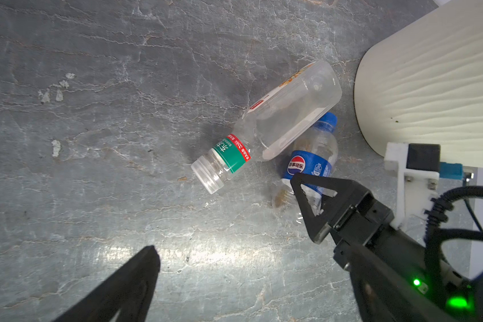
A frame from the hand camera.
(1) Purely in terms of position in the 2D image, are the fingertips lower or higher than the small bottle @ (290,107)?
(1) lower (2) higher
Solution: (1)
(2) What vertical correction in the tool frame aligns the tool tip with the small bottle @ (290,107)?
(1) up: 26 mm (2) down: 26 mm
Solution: (1)
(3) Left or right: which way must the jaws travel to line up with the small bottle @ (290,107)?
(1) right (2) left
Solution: (1)
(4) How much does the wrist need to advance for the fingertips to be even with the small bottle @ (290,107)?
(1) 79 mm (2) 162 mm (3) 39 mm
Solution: (2)
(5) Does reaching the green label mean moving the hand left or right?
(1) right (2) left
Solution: (2)
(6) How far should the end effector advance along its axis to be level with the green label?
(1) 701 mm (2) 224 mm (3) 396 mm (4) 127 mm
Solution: (4)
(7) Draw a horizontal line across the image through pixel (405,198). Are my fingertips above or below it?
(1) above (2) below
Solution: (2)
